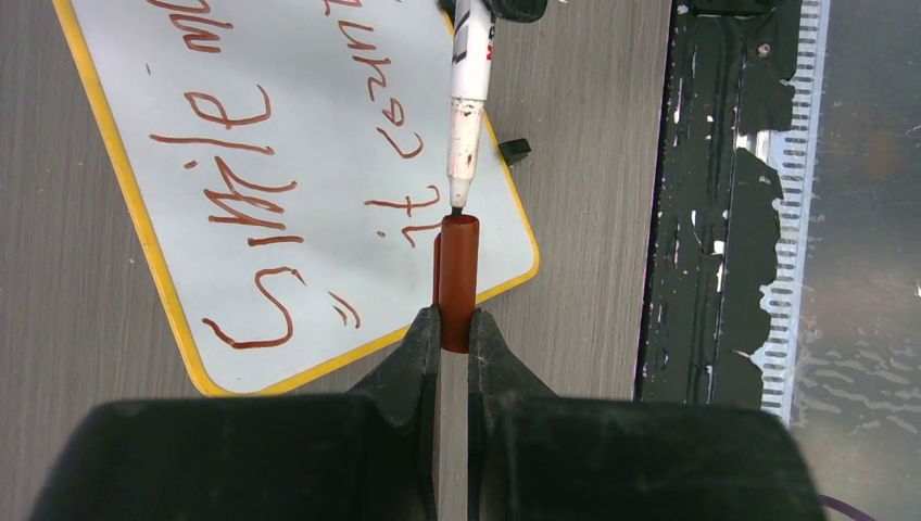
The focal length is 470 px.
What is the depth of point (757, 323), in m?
0.406
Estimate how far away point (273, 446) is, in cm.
3.2
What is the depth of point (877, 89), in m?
0.403
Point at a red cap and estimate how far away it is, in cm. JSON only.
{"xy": [458, 271], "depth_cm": 13.3}
